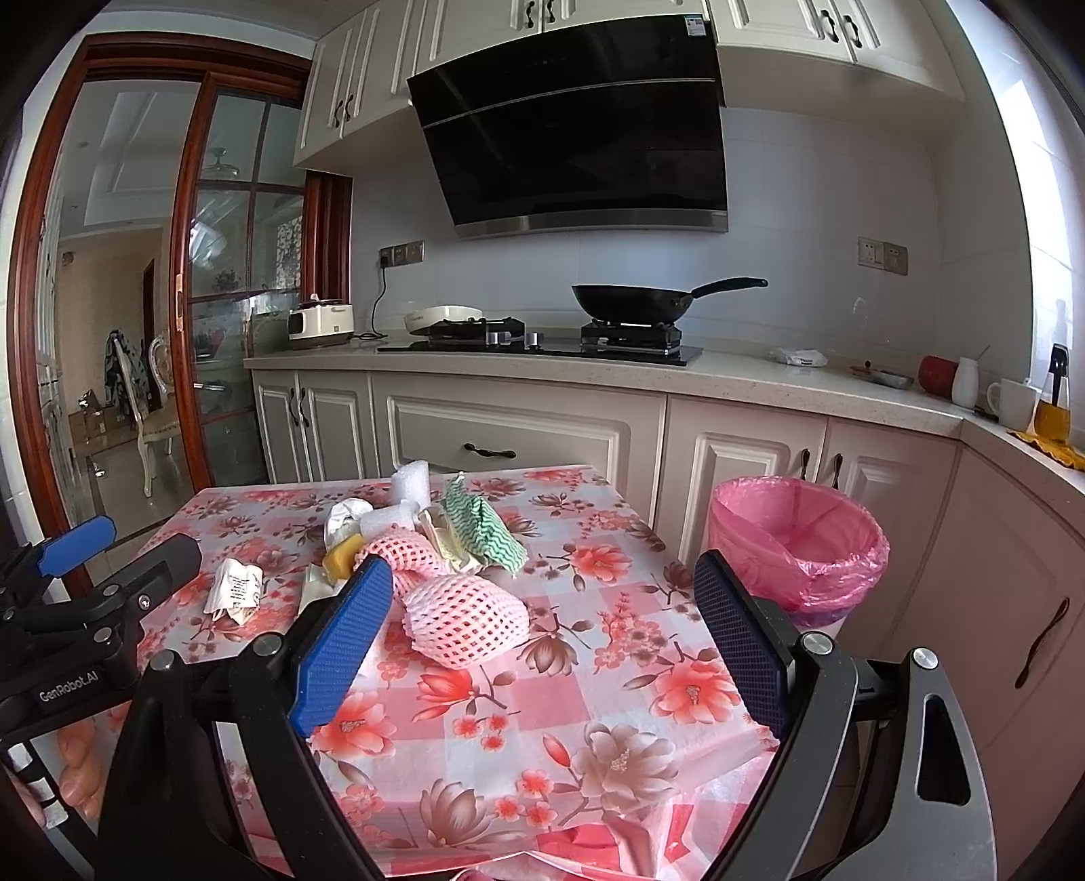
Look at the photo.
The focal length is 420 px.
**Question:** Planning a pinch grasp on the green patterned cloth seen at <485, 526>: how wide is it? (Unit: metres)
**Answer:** Maybe 0.055 m.

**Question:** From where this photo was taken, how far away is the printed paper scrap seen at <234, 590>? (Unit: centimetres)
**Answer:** The printed paper scrap seen at <234, 590> sits about 32.9 cm away.

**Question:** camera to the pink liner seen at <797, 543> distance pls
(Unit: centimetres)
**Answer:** Roughly 53.8 cm.

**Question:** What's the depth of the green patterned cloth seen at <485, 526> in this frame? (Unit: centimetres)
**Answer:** Somewhere near 43.3 cm.

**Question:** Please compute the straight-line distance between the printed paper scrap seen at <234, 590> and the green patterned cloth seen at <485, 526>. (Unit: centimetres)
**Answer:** About 28.9 cm.

